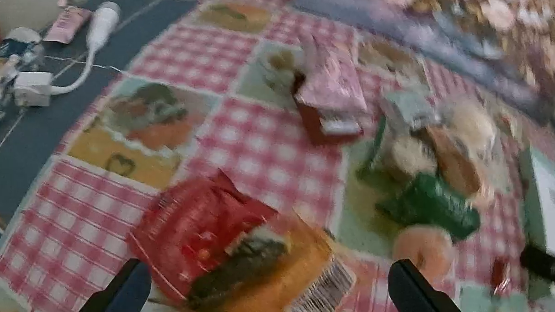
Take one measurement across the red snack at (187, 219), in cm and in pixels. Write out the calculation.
Actual size ≈ 5.6 cm
Endpoints: (162, 192), (224, 257)
Size in the image = √((224 - 162)² + (257 - 192)²) = 90 px
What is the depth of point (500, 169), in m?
0.274
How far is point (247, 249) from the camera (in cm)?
18.9
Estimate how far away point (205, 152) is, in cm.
22.8
